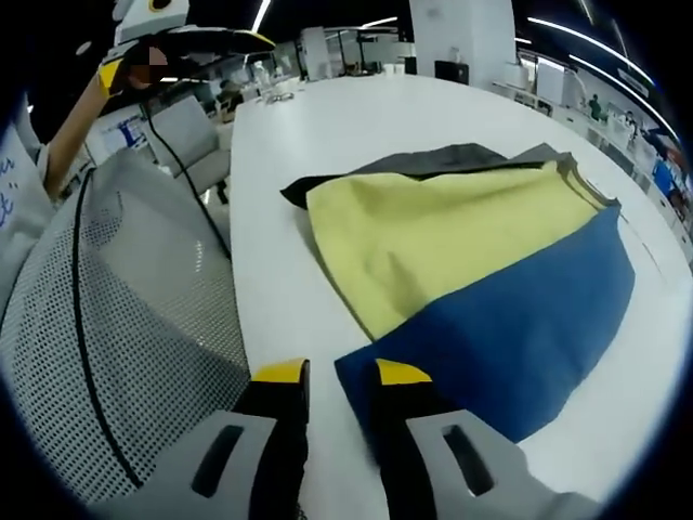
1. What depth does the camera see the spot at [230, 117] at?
447.3cm
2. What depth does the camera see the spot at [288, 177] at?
27.8cm
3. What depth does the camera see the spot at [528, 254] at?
14.4cm
